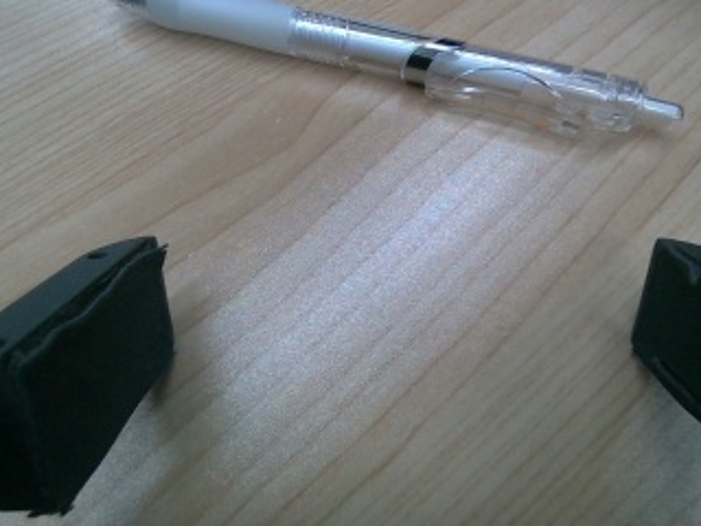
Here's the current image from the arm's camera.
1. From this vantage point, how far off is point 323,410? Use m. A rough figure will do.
It's roughly 0.09 m from the lens.
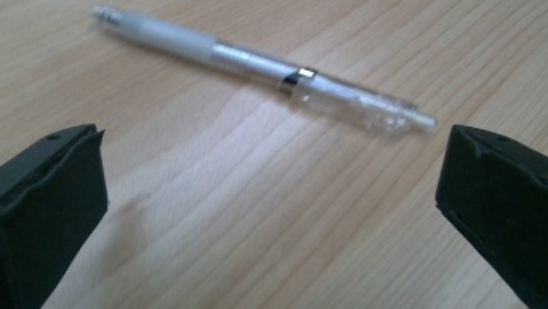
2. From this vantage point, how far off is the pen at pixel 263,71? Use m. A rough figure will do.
It's roughly 0.14 m from the lens.
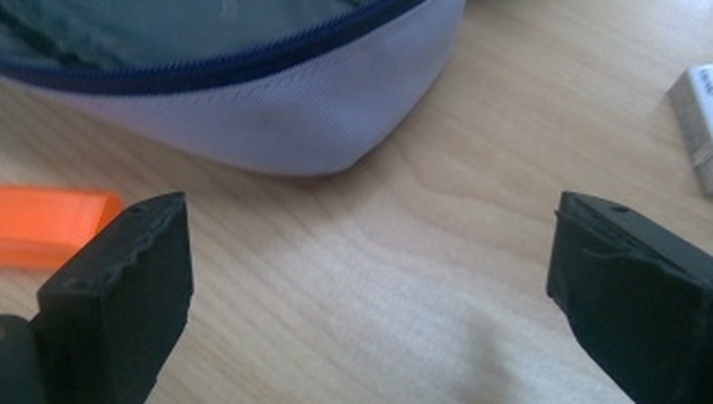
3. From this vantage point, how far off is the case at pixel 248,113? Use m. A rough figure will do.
It's roughly 0.12 m from the lens.
